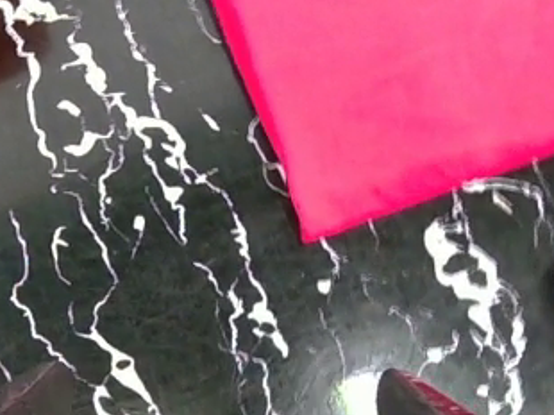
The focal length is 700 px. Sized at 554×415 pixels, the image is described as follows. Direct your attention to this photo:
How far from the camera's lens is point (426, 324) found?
313 millimetres

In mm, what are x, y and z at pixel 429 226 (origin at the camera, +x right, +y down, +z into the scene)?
(70, 9, 326)

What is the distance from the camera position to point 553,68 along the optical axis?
0.325 metres

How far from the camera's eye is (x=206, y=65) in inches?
13.71

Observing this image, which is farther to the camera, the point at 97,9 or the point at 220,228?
the point at 97,9

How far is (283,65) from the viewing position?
326 millimetres

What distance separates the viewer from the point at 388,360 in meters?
0.307

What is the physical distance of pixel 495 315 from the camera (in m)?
0.315

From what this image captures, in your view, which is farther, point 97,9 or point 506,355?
point 97,9

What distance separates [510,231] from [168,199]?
15.8 cm

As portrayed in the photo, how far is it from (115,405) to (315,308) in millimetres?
99

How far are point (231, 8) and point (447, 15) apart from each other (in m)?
0.099

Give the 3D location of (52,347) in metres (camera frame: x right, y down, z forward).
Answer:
(-0.102, 0.063, 0.305)

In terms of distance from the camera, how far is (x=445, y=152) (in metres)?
0.318

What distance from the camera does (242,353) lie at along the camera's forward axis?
306 mm

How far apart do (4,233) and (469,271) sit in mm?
215

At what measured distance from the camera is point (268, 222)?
325 mm

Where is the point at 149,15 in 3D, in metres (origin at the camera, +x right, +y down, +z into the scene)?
(-0.064, -0.094, 0.356)

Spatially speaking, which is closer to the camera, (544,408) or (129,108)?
(544,408)

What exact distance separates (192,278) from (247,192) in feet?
0.157

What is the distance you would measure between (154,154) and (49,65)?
0.234 ft
